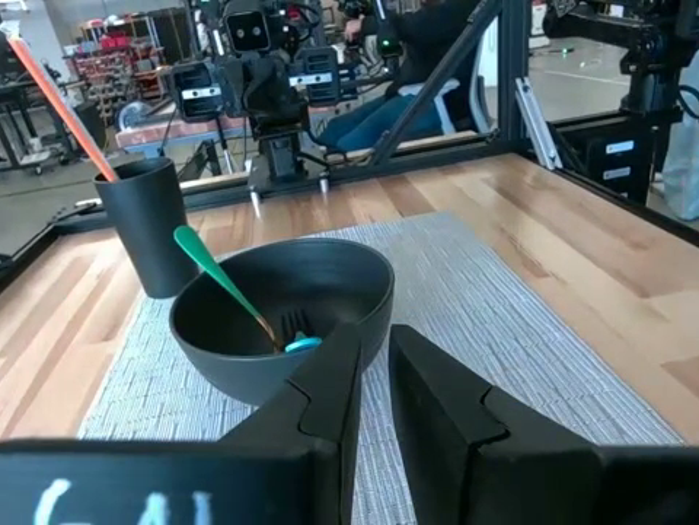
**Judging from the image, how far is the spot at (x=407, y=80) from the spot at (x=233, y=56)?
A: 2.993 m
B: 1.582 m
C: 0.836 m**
B

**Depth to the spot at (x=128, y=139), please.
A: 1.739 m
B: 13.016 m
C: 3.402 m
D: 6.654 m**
A

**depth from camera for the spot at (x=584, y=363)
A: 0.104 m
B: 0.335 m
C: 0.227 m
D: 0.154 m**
B

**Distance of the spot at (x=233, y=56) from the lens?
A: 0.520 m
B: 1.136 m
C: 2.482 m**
A

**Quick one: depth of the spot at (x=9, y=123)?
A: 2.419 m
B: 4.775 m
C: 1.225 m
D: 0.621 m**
B

